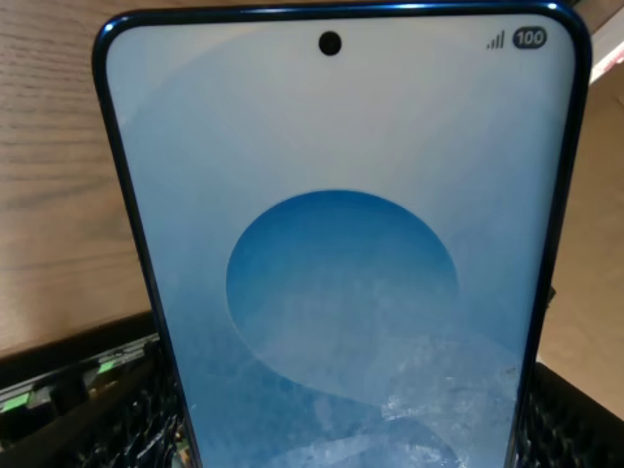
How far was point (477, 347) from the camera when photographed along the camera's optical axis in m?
0.078

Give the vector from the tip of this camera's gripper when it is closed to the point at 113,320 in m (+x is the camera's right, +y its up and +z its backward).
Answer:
(-0.167, -0.036, -0.260)

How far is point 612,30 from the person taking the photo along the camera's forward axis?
0.344 meters

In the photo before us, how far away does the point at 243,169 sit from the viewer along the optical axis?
0.235 feet

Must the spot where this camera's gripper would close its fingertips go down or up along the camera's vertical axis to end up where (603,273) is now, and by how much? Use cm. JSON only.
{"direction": "down", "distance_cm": 4.3}

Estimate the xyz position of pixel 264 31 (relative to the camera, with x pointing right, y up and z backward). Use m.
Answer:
(-0.007, 0.030, -0.063)

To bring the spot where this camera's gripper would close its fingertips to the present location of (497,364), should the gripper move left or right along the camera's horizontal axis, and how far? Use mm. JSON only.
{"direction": "right", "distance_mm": 28}

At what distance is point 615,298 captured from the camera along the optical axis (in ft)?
2.470

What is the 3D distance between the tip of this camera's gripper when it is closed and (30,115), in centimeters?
13.9

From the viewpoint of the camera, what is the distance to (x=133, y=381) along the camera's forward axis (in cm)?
8.2

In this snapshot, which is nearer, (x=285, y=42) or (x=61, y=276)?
(x=285, y=42)

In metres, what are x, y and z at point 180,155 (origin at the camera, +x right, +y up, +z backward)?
(-0.022, 0.013, -0.072)

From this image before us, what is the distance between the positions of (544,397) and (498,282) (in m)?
0.025

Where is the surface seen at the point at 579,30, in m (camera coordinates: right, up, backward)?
(0.038, 0.029, -0.057)

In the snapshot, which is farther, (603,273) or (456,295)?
(603,273)

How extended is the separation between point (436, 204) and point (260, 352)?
45mm

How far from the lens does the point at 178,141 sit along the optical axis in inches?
2.80

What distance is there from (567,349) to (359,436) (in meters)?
0.931

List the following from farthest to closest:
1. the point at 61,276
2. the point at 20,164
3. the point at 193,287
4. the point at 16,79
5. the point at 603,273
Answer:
the point at 603,273, the point at 61,276, the point at 20,164, the point at 16,79, the point at 193,287

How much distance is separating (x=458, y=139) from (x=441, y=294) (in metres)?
0.028

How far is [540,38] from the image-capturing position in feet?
0.189

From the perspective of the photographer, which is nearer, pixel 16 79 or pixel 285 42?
pixel 285 42

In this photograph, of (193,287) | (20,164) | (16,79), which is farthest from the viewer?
(20,164)

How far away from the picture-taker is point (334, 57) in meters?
0.063

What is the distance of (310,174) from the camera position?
7.1cm

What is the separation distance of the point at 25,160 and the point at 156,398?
0.127 m

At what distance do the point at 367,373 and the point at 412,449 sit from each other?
2.2cm
